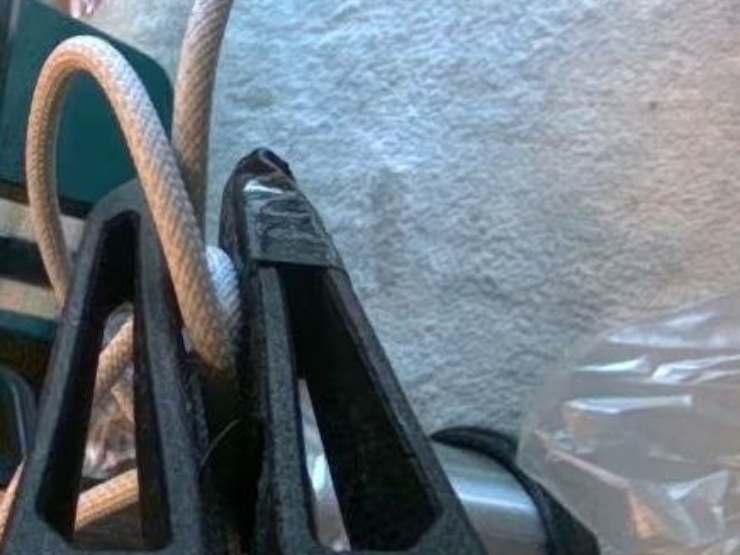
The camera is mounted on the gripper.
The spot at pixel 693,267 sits 30.1 in from the camera.
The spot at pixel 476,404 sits 34.7 in from the camera.
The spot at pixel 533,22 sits 36.5 in from the camera.
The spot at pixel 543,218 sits 34.2 in from the camera.
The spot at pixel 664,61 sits 32.2 in from the camera.
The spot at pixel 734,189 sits 29.7 in from the camera.
